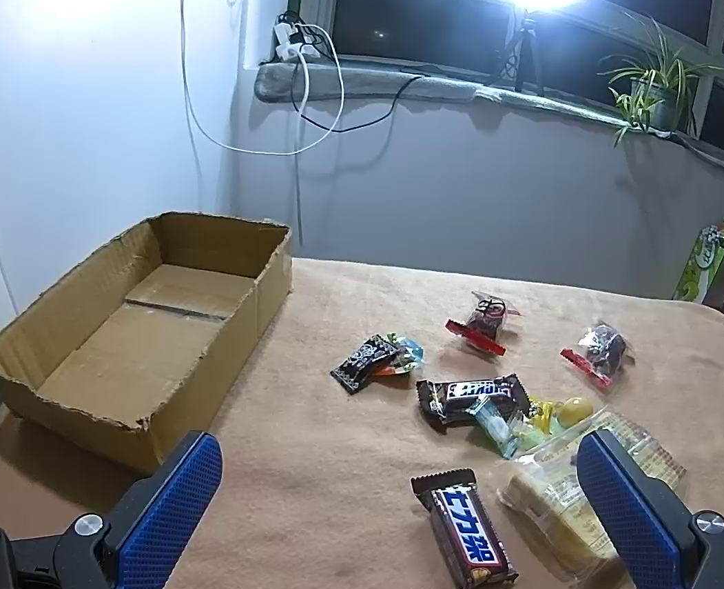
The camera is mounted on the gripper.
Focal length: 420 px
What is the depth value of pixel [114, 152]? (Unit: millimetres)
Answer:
415 millimetres
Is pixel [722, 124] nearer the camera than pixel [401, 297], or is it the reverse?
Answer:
Pixel [401, 297]
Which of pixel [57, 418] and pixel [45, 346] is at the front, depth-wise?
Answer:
Pixel [57, 418]
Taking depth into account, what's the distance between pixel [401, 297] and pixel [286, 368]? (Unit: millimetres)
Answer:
149 millimetres
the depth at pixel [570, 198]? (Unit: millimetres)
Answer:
813 millimetres
